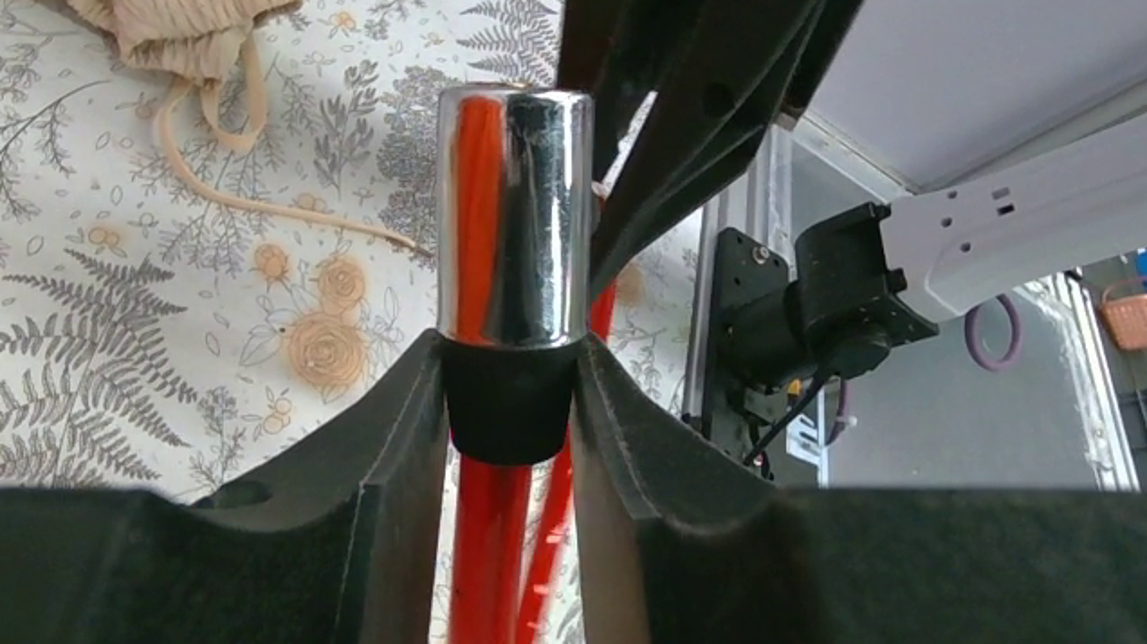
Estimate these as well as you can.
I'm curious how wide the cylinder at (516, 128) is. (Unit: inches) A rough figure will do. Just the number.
1

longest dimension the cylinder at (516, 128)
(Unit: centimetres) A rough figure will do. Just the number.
4

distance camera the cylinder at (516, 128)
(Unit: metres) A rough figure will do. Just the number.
0.11

